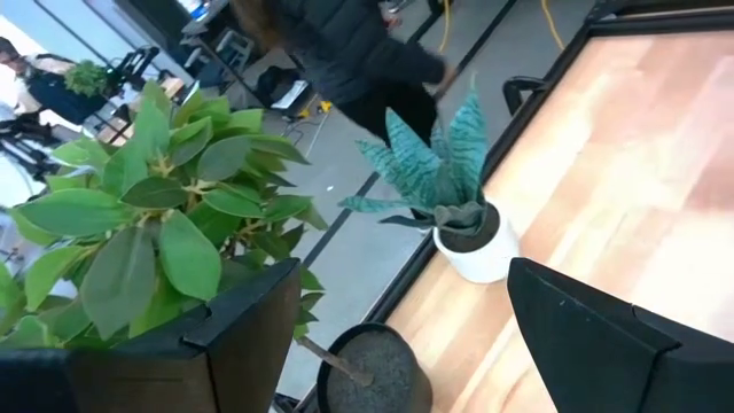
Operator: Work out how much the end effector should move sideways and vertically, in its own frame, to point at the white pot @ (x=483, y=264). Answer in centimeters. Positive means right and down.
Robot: 12.7, 16.1
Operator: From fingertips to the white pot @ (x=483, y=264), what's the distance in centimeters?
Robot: 36.9
